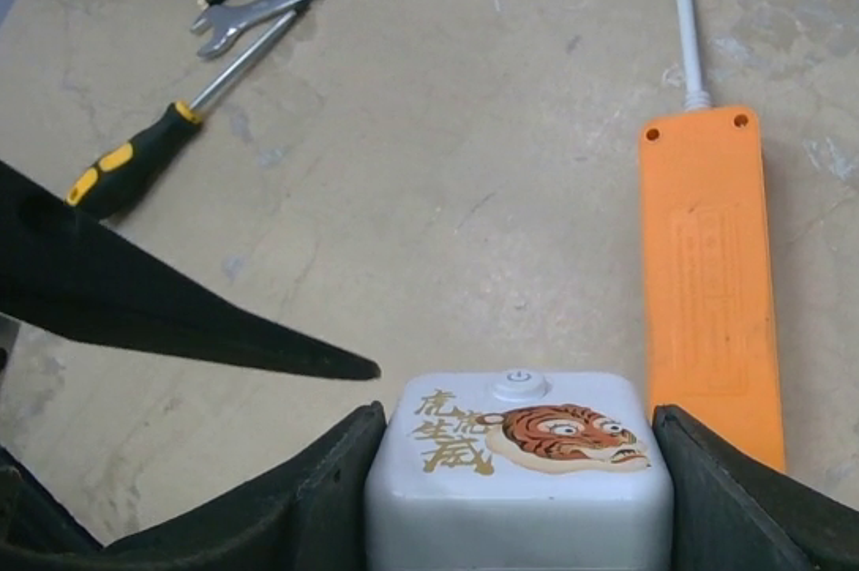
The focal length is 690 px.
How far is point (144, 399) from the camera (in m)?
0.407
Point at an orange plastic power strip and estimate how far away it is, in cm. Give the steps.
Location: (701, 169)
Edges: (646, 297), (770, 288)
Size in the image = √((770 - 646)² + (297 - 288)²) = 124 px
Real size ≈ 4.8 cm
Depth = focal length × real size / size in the image = 690 × 4.8 / 124 = 26.7 cm
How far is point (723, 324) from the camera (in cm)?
26.4
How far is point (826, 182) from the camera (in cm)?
29.1
